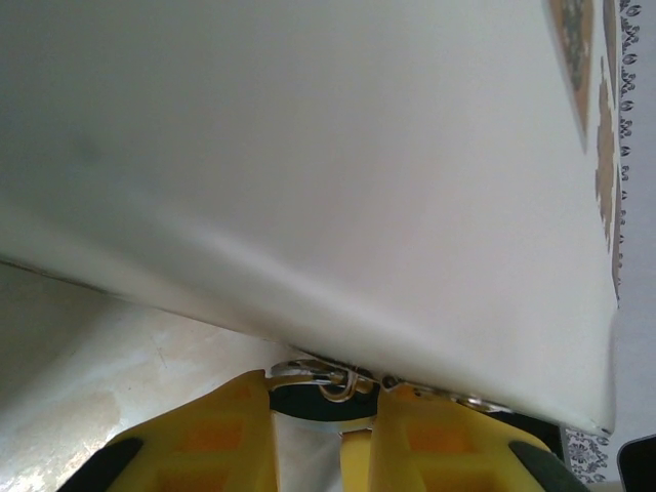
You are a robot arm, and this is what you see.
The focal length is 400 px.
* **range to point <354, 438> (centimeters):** 11.8
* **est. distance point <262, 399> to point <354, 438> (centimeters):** 5.3
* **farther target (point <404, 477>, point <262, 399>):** point <262, 399>
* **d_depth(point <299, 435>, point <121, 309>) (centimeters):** 6.6
